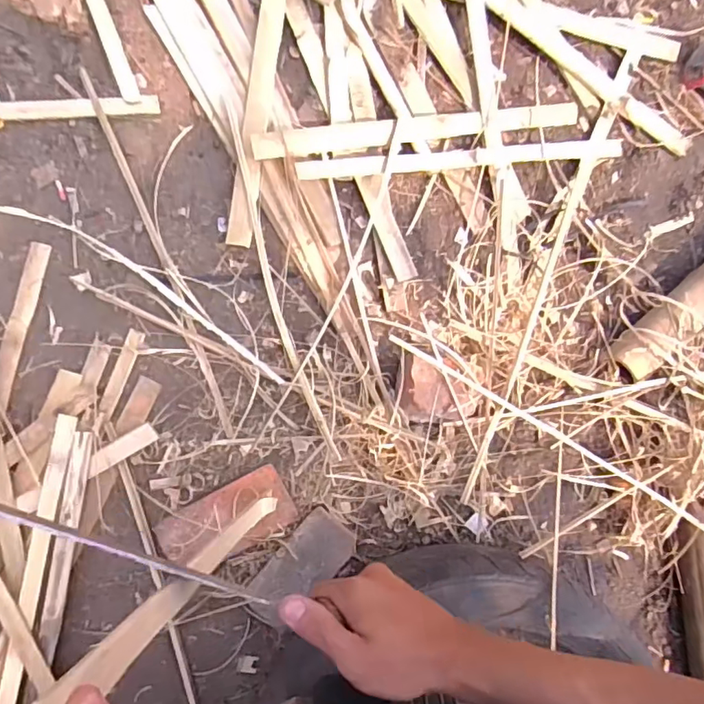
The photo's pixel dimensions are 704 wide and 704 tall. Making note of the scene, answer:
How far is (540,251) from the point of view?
0.80m

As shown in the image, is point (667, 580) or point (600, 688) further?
point (667, 580)

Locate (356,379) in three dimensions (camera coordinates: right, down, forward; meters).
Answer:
(0.010, 0.042, 0.764)

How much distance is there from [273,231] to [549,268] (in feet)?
1.34

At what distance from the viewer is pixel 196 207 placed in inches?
32.20

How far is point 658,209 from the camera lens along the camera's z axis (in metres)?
0.86

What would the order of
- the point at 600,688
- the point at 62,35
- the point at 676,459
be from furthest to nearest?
1. the point at 62,35
2. the point at 676,459
3. the point at 600,688

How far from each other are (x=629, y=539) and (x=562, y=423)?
20.5 cm

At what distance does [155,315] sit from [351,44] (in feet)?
1.58

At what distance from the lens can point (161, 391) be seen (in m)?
0.78

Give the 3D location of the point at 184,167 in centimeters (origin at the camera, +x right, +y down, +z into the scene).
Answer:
(-23.1, -25.4, 82.2)

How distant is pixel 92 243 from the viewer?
77.7 cm

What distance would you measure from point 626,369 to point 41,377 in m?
0.83

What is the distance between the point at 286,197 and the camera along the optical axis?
0.79 metres

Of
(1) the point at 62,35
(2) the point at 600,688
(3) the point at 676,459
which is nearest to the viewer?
(2) the point at 600,688

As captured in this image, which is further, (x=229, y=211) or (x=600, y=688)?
(x=229, y=211)

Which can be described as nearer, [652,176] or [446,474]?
[446,474]

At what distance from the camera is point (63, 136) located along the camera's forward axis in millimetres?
815

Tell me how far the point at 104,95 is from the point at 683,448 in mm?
972

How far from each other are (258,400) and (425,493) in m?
0.27

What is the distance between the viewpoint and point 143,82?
0.83 m

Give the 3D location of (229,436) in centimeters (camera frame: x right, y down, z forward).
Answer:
(-17.1, 12.3, 77.4)

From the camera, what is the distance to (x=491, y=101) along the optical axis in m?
0.83
